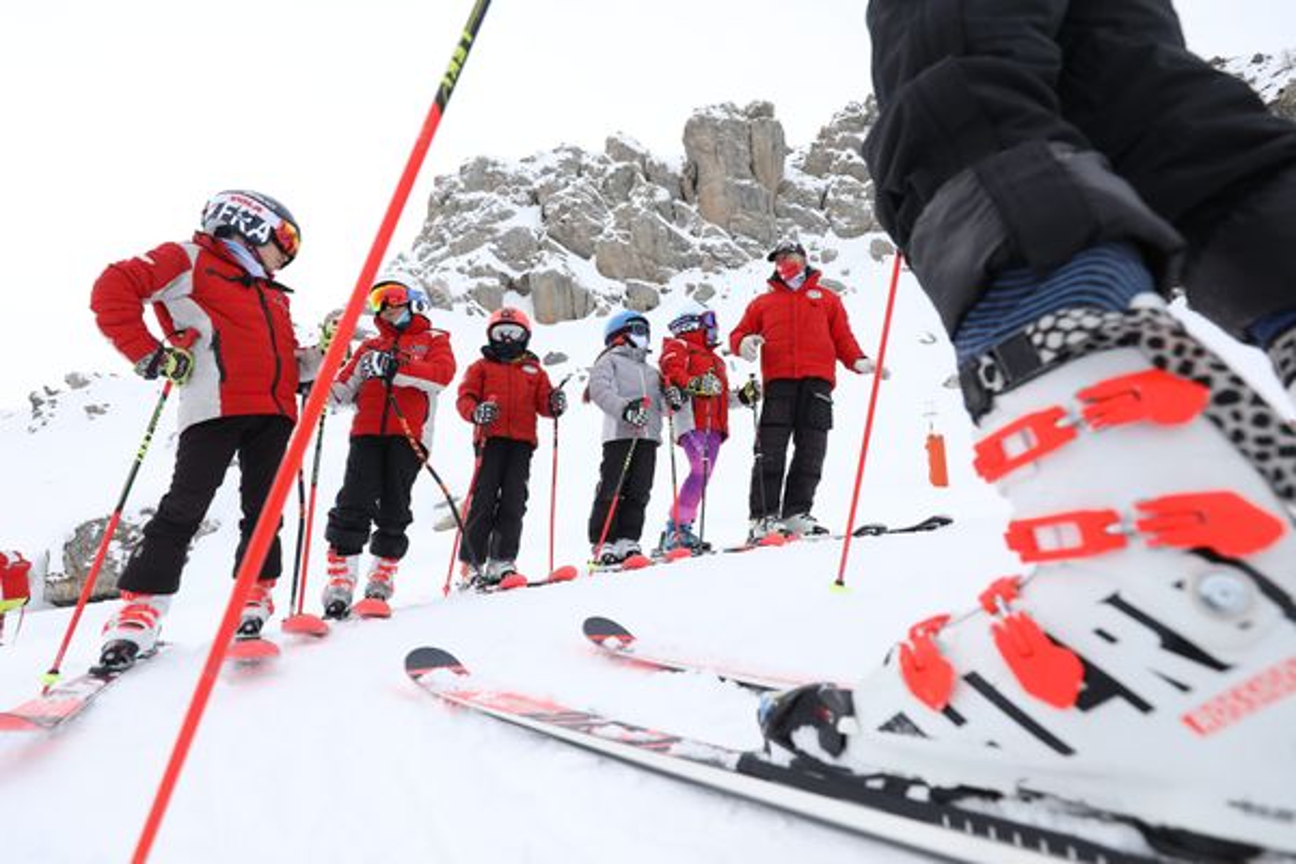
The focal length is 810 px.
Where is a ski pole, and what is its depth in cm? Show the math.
Location: (111, 521)
Edge pixels: (46, 690), (189, 331)
Span in pixels = sqrt((189 - 46)**2 + (690 - 331)**2) = 386 px
Real span ~ 102.5 cm
Depth = focal length * real span / span in pixels = 810 * 102.5 / 386 = 215.1 cm
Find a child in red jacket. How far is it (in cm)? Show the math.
Location: (385, 441)
Edge pixels: (346, 614), (411, 290)
Span in pixels = sqrt((411 - 346)**2 + (614 - 290)**2) = 330 px
Real span ~ 123.0 cm
Depth = focal length * real span / span in pixels = 810 * 123.0 / 330 = 301.9 cm
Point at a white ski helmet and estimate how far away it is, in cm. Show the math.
Location: (251, 221)
Edge pixels: (204, 206), (301, 236)
Span in pixels = sqrt((301 - 204)**2 + (236 - 206)**2) = 102 px
Real span ~ 29.3 cm
Depth = focal length * real span / span in pixels = 810 * 29.3 / 102 = 232.7 cm
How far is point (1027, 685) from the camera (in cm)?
78.4
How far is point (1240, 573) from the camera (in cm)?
73.5
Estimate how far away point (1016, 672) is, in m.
0.791
